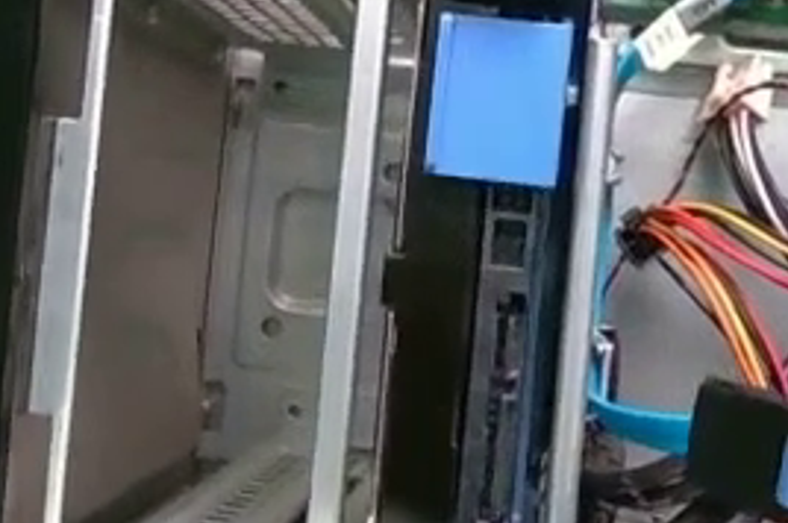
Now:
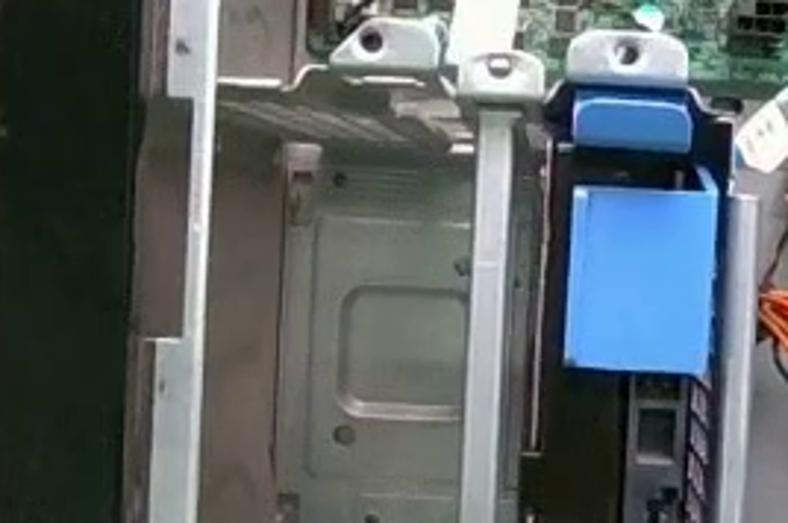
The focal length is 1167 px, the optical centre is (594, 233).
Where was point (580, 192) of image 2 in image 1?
[446, 17]
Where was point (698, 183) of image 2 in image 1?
[558, 20]
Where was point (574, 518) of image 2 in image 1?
[431, 314]
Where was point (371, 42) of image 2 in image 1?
out of view
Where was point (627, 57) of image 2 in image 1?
out of view
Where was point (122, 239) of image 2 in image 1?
[29, 22]
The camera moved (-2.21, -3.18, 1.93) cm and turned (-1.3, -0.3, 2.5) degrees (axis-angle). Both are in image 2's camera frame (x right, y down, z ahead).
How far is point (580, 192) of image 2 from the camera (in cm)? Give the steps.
Same point in image 1: (446, 17)
Lens distortion: small
With the camera's turn undone = (446, 17) rotated by (1.3, 0.3, -2.5) degrees = (442, -4)
Parallax in y = -4 − 192 = -196 px
Pixels from centre = -4 − 233 = -237 px
Depth = (focal length × move down − pixels from centre × move ahead) / parallax = (1167 × (-3.18) − (-237) × 1.93) / (-196) = (-3711.06 − (-457.41)) / (-196) = -3253.65 / (-196) = 16.6 cm
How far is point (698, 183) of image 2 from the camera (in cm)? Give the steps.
Same point in image 1: (558, 20)
Lens distortion: small
With the camera's turn undone = (558, 20) rotated by (1.3, 0.3, -2.5) degrees = (554, -6)
Parallax in y = -6 − 183 = -189 px
Pixels from centre = -6 − 233 = -239 px
Depth = (focal length × move down − pixels from centre × move ahead) / parallax = (1167 × (-3.18) − (-239) × 1.93) / (-189) = (-3711.06 − (-461.27)) / (-189) = -3249.79 / (-189) = 17.2 cm
